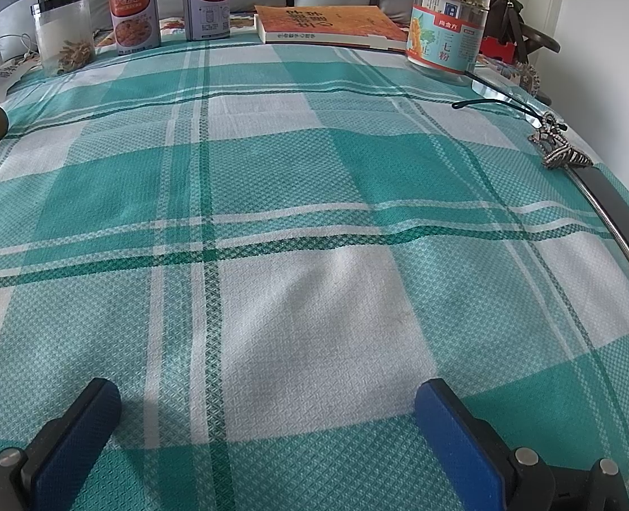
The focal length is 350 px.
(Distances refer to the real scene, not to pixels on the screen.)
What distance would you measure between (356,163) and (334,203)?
43 mm

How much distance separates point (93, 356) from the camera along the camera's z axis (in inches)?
4.15

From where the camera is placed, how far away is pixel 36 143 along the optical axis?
205 millimetres

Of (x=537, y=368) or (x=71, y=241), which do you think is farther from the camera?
(x=71, y=241)

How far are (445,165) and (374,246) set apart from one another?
98 millimetres

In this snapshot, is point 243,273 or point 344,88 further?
point 344,88

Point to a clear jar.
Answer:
[64, 32]

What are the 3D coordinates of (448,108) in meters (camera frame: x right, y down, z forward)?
(0.128, -0.137, 0.288)

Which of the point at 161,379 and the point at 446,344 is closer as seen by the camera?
the point at 161,379

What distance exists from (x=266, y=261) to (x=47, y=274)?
0.10m

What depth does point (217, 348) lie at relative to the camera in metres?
0.12

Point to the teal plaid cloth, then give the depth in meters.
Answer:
[261,210], 0.167 meters

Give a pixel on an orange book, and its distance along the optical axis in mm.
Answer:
[332,25], 408 mm

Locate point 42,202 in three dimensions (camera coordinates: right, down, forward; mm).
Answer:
(-158, -35, 158)

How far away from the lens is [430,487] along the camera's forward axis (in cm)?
9.0

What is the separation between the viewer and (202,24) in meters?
0.38

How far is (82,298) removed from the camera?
0.397 feet

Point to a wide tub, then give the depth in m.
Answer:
(448, 29), 0.316 m

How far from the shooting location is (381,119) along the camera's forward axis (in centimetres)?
24.7

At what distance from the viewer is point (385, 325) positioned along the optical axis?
0.13 metres

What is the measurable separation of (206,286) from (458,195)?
0.494ft
